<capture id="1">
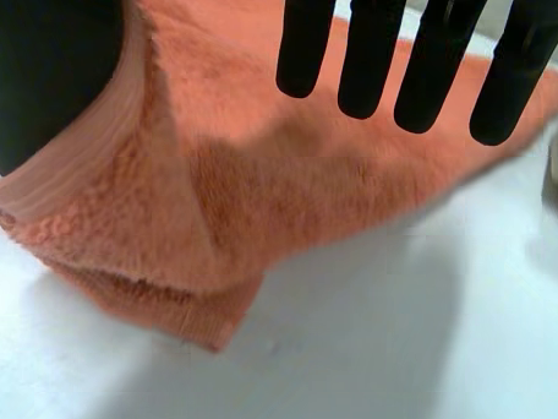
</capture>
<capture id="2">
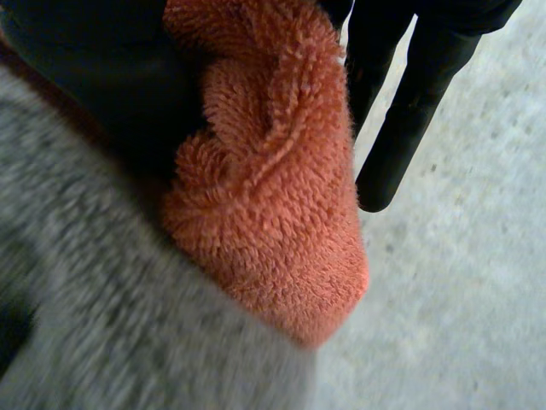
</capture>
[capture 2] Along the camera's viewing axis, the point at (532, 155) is 20 inches out.
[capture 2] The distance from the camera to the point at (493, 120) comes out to 21 inches.
